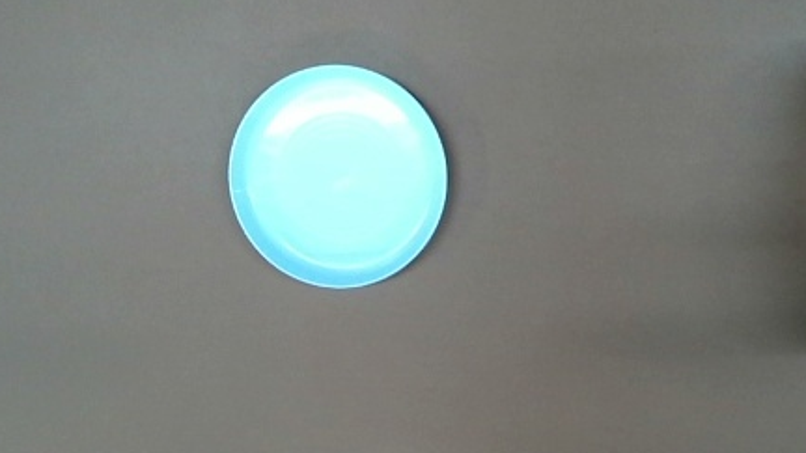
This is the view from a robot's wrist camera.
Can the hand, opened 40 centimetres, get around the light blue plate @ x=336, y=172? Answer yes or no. Yes.
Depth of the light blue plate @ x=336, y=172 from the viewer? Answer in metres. 0.614
